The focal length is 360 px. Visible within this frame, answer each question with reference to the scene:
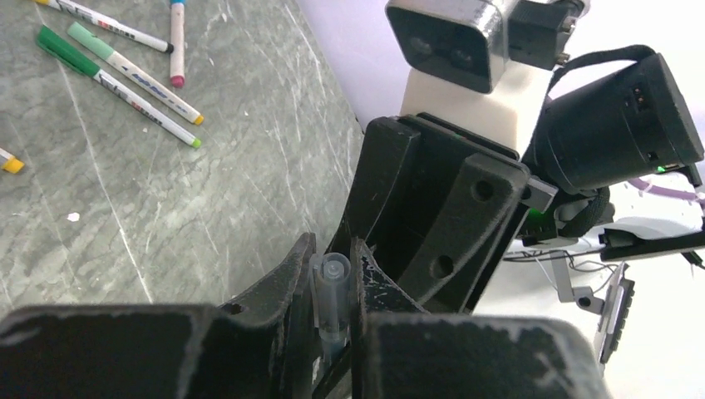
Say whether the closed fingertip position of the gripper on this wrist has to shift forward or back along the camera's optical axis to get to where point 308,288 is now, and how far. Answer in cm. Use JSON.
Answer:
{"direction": "back", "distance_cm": 5.2}

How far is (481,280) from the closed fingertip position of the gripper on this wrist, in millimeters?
70

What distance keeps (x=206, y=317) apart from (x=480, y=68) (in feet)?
0.413

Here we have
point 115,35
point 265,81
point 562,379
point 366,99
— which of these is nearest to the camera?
point 562,379

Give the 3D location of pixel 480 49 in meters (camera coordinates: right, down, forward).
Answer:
(0.044, -0.051, 0.120)

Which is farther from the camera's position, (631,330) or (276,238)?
(631,330)

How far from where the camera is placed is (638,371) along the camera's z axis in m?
0.813

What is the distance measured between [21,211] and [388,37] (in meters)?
0.574

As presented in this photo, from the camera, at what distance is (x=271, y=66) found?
0.493 meters

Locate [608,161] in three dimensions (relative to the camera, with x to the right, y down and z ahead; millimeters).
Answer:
(127, -20, 175)

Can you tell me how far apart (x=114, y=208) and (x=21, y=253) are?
65 millimetres

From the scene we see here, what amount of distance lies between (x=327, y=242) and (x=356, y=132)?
0.243 meters

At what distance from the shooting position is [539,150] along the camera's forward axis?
0.638 ft

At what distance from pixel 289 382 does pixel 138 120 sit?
0.321 meters

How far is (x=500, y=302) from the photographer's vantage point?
856mm

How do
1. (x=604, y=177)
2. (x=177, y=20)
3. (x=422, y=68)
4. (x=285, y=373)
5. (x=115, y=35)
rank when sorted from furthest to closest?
(x=177, y=20), (x=115, y=35), (x=604, y=177), (x=422, y=68), (x=285, y=373)

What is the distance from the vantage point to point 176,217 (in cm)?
32.7

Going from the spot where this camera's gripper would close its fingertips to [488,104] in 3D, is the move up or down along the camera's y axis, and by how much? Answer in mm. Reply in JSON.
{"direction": "up", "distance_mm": 57}

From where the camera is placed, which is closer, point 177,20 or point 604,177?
point 604,177

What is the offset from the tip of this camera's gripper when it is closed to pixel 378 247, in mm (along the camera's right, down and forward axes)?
(18, 3, 11)

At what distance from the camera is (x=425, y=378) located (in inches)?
1.19

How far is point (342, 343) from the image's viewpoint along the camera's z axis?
5.11 inches

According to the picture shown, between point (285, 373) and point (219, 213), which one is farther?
point (219, 213)

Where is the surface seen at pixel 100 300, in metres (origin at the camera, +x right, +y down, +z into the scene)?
(-0.185, 0.072, 0.261)

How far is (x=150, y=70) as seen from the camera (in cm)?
33.7

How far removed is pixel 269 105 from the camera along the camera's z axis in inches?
18.60

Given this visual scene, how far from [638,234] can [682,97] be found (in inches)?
10.22
